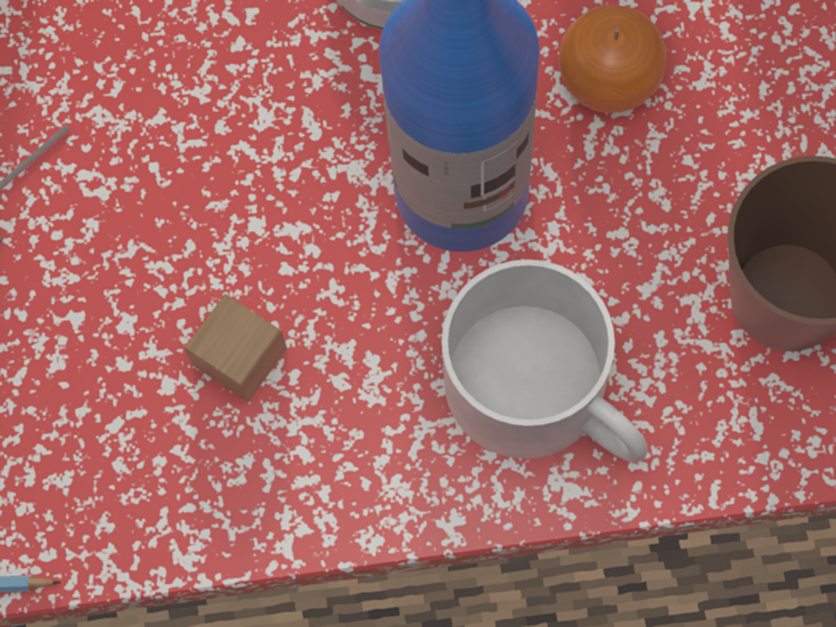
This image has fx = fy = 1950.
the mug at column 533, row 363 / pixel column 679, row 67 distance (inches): 7.7
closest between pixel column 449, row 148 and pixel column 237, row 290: pixel column 449, row 148
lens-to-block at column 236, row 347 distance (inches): 40.9
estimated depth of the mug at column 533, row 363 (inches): 42.0
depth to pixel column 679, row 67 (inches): 44.1
